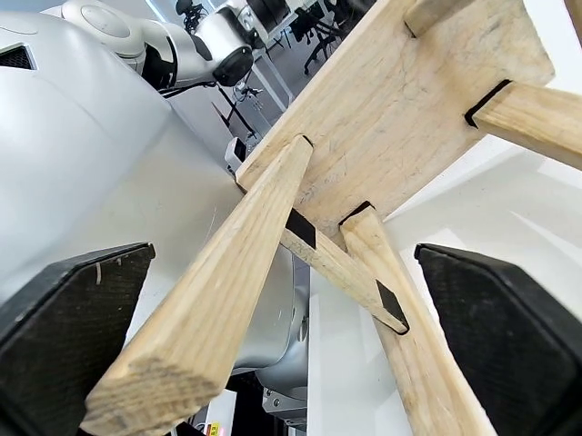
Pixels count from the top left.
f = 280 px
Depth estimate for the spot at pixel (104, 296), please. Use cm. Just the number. 7.1
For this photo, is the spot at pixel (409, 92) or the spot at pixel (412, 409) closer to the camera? spot at pixel (412, 409)
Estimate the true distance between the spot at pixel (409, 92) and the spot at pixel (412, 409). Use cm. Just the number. 21.1
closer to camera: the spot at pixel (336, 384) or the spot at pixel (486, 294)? spot at pixel (486, 294)
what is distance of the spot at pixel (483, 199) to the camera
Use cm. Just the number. 23.3
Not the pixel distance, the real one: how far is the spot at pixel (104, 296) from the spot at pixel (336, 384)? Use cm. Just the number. 21.1
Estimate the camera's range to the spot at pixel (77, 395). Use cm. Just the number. 6.1
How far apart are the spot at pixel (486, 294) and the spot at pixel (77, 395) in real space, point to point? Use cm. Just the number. 9.5
